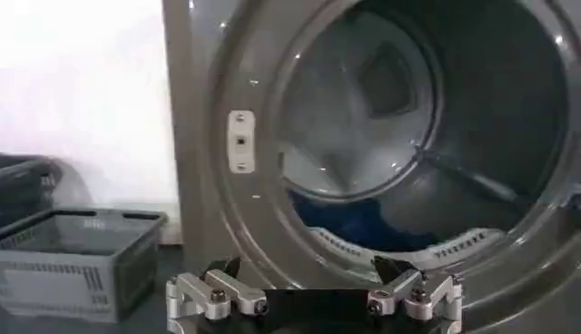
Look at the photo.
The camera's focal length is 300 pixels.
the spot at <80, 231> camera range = 653 mm
